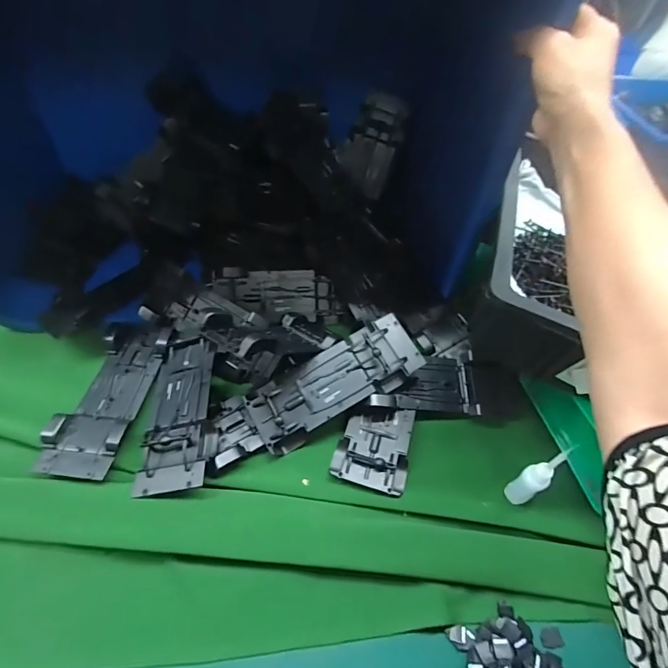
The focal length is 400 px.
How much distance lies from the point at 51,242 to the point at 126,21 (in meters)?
0.35

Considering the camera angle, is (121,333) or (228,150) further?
(228,150)

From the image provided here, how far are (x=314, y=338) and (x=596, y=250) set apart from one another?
0.29 meters

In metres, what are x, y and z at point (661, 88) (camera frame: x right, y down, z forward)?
(0.794, -0.594, 0.966)

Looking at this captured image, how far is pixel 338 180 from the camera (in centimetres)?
57.9

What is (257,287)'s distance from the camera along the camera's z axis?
1.677ft

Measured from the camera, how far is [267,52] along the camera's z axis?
20.49 inches

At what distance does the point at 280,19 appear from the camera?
50.3 centimetres

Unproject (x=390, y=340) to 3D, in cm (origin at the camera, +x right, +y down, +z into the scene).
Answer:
(6.6, 0.7, 46.2)

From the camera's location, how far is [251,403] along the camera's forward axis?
44.1 centimetres

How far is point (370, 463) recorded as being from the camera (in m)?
0.41

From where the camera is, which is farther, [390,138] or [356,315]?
[390,138]

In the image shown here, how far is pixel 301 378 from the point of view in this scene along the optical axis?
1.462 feet

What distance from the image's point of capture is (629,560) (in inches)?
7.41

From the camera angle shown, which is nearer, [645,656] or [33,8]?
[645,656]

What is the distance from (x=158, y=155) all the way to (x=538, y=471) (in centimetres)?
60.5

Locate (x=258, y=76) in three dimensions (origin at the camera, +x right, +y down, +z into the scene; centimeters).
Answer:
(-10.1, -34.4, 53.3)

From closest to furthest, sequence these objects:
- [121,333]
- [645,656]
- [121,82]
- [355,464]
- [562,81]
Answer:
[645,656], [562,81], [355,464], [121,333], [121,82]

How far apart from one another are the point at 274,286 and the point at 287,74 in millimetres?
287

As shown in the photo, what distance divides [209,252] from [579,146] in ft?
1.53

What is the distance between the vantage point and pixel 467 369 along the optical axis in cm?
49.1

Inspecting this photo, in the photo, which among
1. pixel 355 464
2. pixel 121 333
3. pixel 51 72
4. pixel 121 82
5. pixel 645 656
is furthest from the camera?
pixel 121 82

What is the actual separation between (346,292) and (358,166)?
0.23 metres
